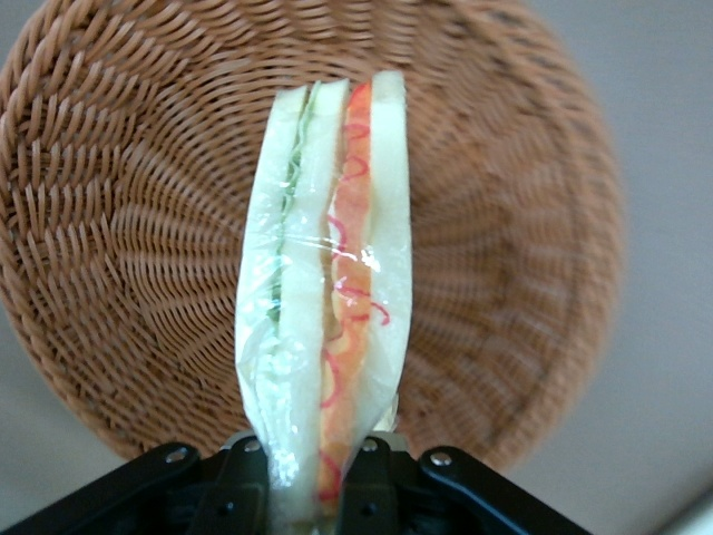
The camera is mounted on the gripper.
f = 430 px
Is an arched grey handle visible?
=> No
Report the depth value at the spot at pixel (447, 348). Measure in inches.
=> 9.9
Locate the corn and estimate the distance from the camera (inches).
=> No corn visible
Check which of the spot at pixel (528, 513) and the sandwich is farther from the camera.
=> sandwich
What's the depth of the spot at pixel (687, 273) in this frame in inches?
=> 9.4
